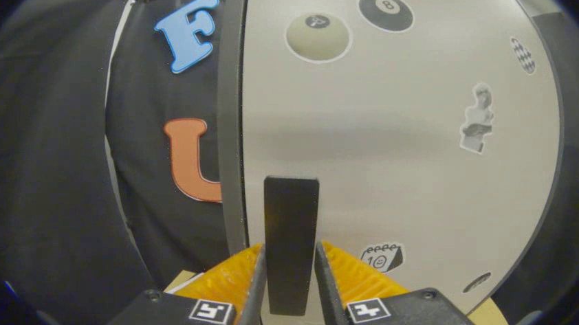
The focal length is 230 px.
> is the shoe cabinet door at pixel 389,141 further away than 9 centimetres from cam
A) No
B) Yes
B) Yes
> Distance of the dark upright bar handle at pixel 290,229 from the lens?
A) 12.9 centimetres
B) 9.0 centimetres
A) 12.9 centimetres
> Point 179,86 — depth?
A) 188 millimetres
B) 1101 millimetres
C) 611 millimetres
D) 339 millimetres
C) 611 millimetres
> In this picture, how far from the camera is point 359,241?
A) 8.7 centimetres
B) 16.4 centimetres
B) 16.4 centimetres
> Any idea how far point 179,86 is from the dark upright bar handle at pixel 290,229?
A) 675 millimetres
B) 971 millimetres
A) 675 millimetres
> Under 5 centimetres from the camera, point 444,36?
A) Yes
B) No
B) No
